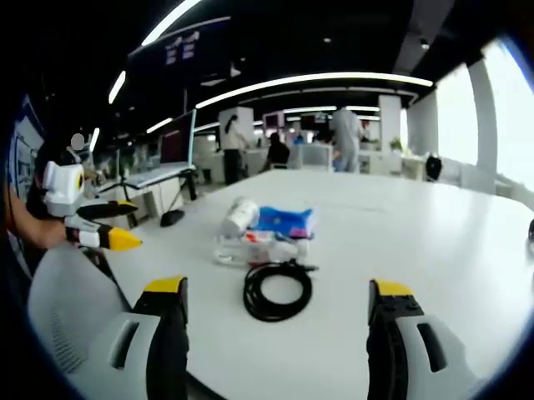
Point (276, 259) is 1.9 centimeters above the tabletop.
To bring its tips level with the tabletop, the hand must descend 11.8 centimeters.
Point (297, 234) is 3.2 centimeters above the tabletop.
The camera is 21.4 centimeters above the tabletop.
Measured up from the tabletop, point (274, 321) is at 0.0 centimeters.
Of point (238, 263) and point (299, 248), point (299, 248) is higher.
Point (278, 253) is 3.3 centimeters above the tabletop.
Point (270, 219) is 3.4 centimeters above the tabletop.
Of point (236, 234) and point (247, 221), point (247, 221) is higher.
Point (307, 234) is 3.3 centimeters above the tabletop.
